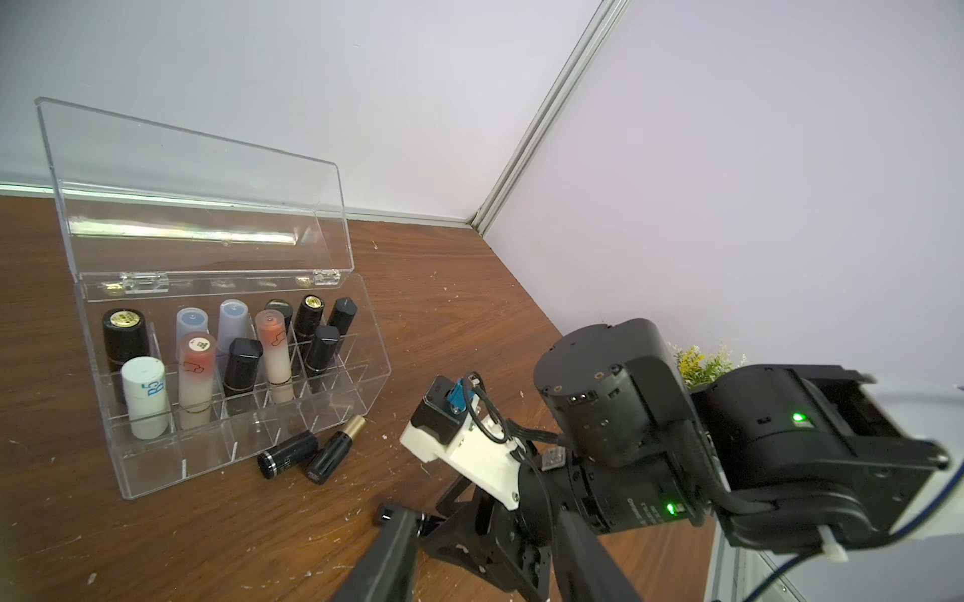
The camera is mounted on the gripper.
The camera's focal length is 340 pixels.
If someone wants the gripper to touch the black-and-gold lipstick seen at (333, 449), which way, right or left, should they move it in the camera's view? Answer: left
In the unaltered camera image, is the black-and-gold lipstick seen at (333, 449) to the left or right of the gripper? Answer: left
